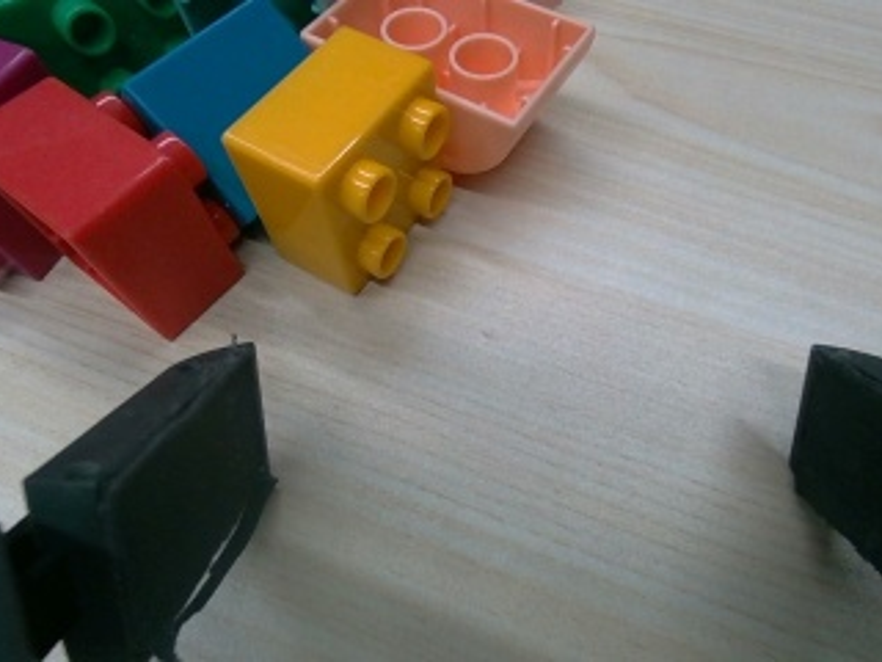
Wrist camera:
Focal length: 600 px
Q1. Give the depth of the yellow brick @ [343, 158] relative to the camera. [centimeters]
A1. 8.9 centimeters.

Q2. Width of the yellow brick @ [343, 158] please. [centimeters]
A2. 4.0 centimeters.

